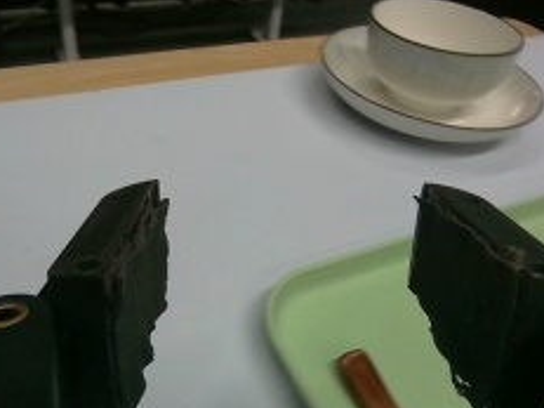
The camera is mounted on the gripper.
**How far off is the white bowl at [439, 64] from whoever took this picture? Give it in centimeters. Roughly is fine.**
36cm.

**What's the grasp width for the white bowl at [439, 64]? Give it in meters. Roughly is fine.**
About 0.10m across.

